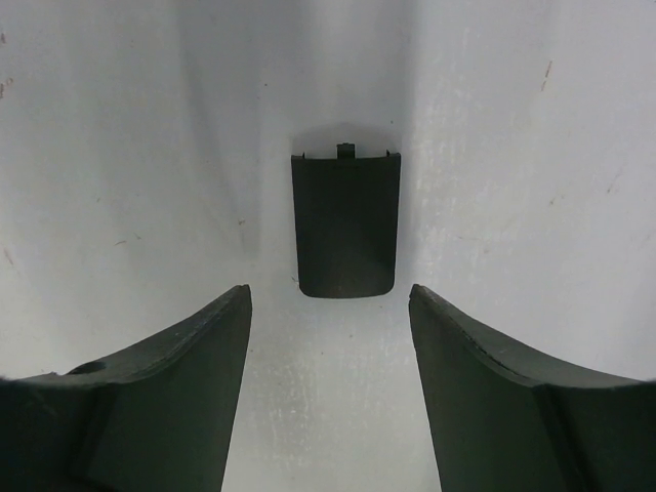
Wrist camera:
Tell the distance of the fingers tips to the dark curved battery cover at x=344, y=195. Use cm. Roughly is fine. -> 4
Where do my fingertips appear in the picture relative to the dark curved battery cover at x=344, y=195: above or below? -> below
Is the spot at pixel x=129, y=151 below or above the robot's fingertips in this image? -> above
